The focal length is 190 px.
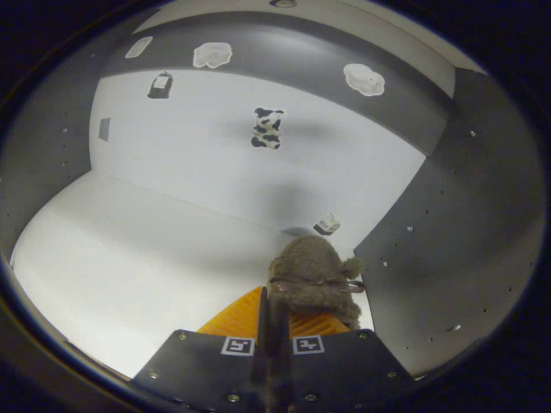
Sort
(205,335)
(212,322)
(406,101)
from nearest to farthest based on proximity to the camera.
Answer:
(205,335), (212,322), (406,101)

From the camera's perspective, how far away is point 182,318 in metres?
0.12

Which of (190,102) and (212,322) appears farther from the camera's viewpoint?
(190,102)

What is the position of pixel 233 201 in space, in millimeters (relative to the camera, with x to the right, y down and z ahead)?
(-54, -8, 233)

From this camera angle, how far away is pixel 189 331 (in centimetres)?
6.0

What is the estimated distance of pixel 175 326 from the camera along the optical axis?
0.11 meters

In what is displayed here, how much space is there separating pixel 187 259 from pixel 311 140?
200 mm

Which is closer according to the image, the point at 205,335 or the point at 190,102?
the point at 205,335

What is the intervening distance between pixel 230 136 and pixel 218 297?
191 millimetres

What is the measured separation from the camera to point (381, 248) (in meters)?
0.22

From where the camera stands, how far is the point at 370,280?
0.688 feet

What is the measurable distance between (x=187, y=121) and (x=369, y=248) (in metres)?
0.31

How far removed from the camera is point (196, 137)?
0.18 metres

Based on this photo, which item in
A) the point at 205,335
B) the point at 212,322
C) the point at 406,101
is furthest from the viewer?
the point at 406,101

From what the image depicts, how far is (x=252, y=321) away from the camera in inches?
3.32

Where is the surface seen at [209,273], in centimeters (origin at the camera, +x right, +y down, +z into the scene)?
(-7.2, 8.2, 17.7)

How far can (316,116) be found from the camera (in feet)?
0.54

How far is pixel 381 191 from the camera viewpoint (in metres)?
0.21

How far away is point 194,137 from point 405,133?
246 mm

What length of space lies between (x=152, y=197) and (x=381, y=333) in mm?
370

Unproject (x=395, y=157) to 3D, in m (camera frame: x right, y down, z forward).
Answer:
(0.145, -0.068, 0.181)

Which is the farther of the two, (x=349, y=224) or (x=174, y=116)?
(x=349, y=224)

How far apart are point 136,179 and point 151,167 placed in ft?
0.14
